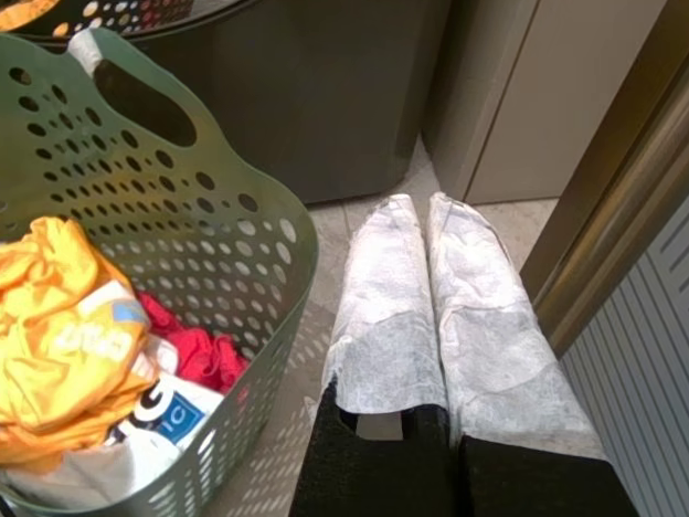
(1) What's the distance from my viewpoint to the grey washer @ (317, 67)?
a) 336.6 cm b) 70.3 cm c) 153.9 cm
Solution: b) 70.3 cm
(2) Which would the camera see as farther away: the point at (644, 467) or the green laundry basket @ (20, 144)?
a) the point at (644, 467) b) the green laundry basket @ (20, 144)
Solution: b) the green laundry basket @ (20, 144)
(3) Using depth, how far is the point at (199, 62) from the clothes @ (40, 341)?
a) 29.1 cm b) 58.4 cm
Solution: a) 29.1 cm
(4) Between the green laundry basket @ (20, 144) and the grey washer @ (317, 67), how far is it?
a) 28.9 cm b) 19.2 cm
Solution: a) 28.9 cm
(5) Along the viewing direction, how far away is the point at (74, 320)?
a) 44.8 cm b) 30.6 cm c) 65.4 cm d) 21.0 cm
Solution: c) 65.4 cm
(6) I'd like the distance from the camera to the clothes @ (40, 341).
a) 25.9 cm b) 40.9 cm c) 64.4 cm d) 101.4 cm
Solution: c) 64.4 cm
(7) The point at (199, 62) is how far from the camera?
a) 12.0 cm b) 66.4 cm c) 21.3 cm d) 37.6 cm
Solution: b) 66.4 cm
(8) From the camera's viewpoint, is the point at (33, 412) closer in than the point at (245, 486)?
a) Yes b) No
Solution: a) Yes
